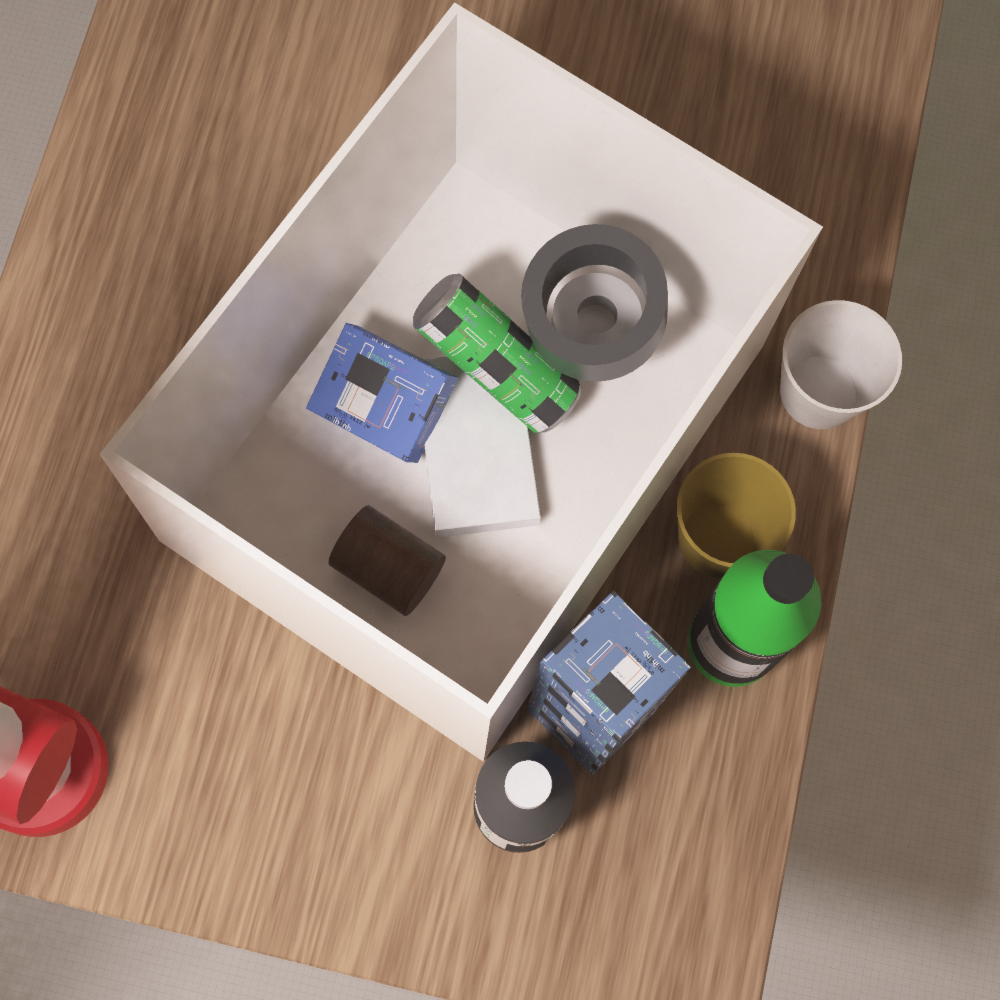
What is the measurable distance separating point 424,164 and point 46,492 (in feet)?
1.271

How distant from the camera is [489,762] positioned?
3.580 feet

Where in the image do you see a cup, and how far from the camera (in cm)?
[837,363], 129.4 cm

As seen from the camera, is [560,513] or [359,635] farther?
[560,513]

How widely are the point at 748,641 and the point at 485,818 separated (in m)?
0.212

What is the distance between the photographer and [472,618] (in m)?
1.229

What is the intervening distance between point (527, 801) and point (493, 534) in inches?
10.47

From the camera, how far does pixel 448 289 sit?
119.0 centimetres

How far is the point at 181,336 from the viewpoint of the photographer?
128.8cm

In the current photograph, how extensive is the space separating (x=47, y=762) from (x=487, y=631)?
0.342m

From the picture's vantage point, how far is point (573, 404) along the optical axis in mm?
1231

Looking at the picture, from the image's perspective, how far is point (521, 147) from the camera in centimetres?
124.1

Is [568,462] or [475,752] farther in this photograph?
[568,462]

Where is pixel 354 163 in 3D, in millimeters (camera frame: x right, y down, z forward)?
(-100, -232, 1118)

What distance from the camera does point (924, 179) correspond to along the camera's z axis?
7.453 feet

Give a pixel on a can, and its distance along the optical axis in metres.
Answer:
(495, 353), 1.203 metres

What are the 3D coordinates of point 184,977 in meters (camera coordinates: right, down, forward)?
(-0.380, 0.574, 1.949)

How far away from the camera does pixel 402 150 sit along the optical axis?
1.194m

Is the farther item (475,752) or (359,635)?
(475,752)
